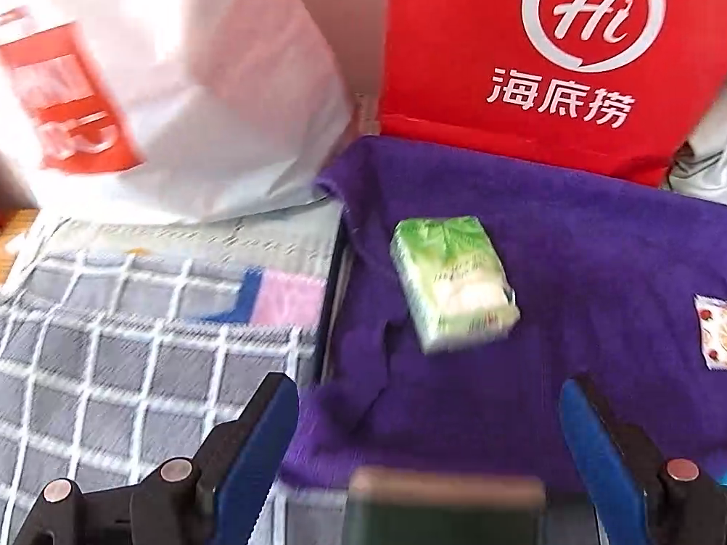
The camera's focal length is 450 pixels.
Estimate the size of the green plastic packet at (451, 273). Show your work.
Real size ≈ 7.7 cm
Endpoints: (434, 219), (475, 344)
Apparent size = √((475 - 434)² + (344 - 219)²) = 132 px
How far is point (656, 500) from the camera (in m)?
0.065
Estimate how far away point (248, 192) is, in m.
0.245
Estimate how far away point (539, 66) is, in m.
0.242
